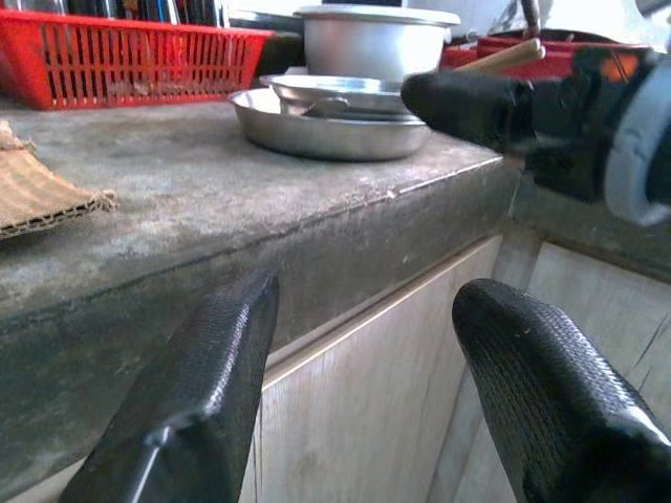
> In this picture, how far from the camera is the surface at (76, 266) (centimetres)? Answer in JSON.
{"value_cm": 15.8}
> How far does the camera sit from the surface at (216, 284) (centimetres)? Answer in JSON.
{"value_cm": 18.7}
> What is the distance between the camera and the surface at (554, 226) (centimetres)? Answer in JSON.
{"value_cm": 42.4}
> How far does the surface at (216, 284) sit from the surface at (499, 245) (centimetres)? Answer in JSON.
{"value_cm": 35.9}
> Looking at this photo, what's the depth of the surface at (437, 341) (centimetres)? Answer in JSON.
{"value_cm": 42.9}
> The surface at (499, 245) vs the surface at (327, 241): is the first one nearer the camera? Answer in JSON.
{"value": false}
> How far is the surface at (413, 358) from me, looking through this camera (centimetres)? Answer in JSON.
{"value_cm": 39.8}
